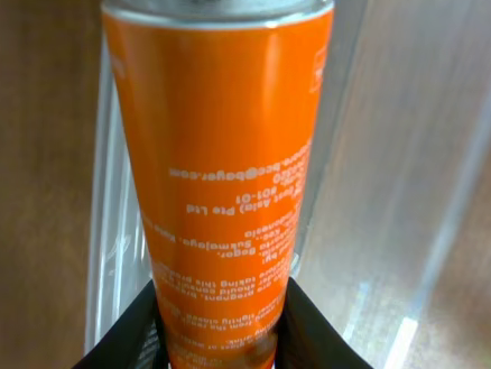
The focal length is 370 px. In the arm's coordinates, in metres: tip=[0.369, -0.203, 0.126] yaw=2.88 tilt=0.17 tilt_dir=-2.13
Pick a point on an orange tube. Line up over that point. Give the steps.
Orange tube: at (218, 73)
Spot straight below the gripper: (222, 296)
Offset right in the image ≈ -0.002 m
Offset up in the image ≈ 0.058 m
Image right, in the arm's axes = (cos(yaw), sin(yaw)) = (cos(2.88), sin(2.88)) = (-0.966, 0.259)
Image up, in the arm's axes = (-sin(yaw), cos(yaw)) = (-0.259, -0.966)
Move = offset right × image right + offset up × image up = -0.002 × (-0.966, 0.259) + 0.058 × (-0.259, -0.966) = (-0.013, -0.057) m
New position = tip + move = (0.369, -0.203) + (-0.013, -0.057) = (0.356, -0.260) m
Distance to move = √((-0.013)² + (-0.057)²) = 0.058 m
Lined up to begin with (within 0.02 m)? 0.058 ≥ 0.02, so no
